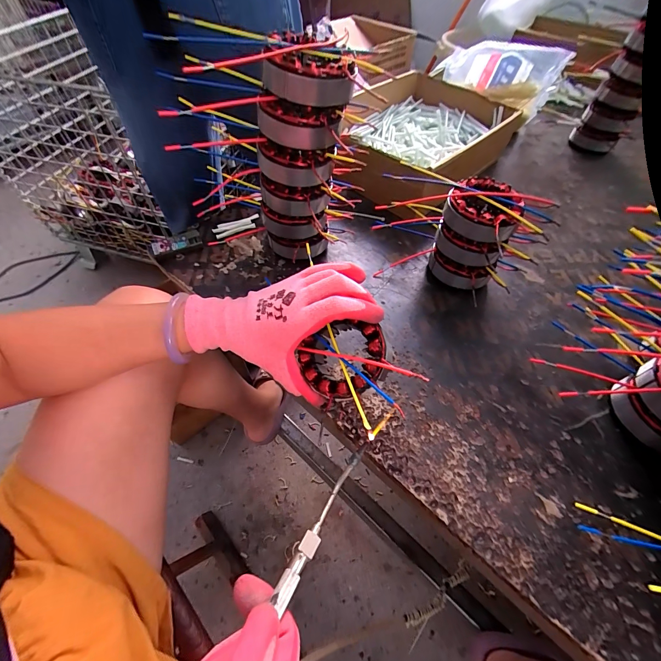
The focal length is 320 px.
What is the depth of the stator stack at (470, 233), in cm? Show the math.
Endpoints: (497, 181), (447, 286)
Physical size ≈ 15.2 cm
Apparent size = √((497 − 447)² + (286 − 181)²) = 116 px
Distance from the camera = focal length × physical size / apparent size = 320 × 15.2 / 116 = 41.9 cm
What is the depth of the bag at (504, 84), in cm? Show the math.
Endpoints: (445, 58), (542, 108)
Physical size ≈ 22.0 cm
Apparent size = √((542 − 445)² + (108 − 58)²) = 109 px
Distance from the camera = focal length × physical size / apparent size = 320 × 22.0 / 109 = 64.6 cm
